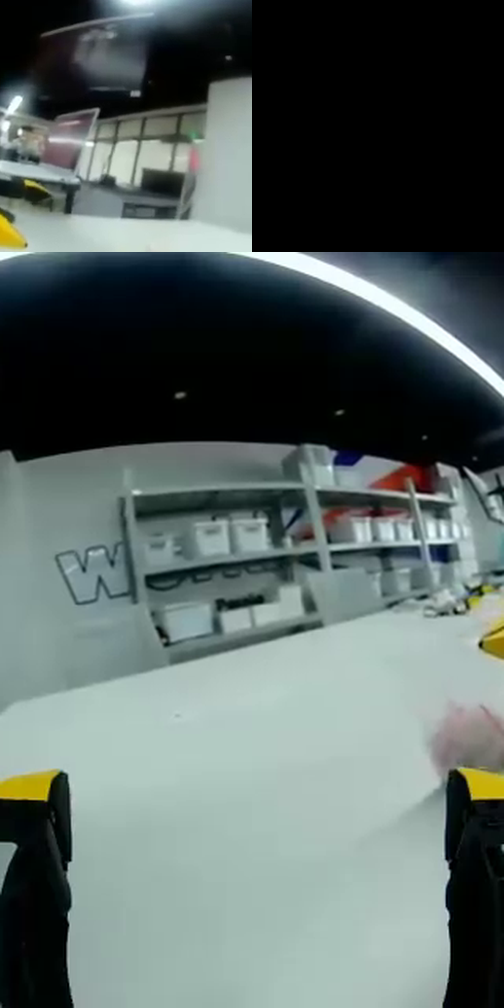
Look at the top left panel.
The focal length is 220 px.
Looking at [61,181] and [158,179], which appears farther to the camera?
[158,179]

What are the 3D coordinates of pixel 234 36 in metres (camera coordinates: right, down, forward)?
(1.420, -1.263, 2.523)

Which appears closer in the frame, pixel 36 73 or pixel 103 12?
pixel 36 73

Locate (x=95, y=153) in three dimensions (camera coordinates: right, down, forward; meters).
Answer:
(-0.834, 0.745, 5.857)

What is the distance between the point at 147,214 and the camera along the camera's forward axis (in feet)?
8.20

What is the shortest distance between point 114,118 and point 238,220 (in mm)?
4143

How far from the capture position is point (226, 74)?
305.0 cm

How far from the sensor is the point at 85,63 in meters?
0.82

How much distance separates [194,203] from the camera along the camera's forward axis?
8.932ft

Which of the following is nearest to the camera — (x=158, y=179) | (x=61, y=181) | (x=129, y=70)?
(x=61, y=181)

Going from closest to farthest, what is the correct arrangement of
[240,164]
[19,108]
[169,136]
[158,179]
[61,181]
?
[61,181]
[240,164]
[158,179]
[169,136]
[19,108]

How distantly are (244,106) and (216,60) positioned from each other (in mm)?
860

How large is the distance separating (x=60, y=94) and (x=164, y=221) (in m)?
0.77

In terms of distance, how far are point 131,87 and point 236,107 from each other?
8.326ft

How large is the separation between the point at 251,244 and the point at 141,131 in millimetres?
4188

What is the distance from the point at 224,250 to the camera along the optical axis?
572 mm

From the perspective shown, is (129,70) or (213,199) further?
(213,199)

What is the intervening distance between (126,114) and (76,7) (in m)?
3.31

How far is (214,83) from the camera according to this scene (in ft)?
10.47

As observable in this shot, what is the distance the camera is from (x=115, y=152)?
5.28m

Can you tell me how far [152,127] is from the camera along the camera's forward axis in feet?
15.19

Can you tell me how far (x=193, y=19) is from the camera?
8.118 ft

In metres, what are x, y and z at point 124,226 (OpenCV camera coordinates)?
(-0.008, 0.360, 0.726)
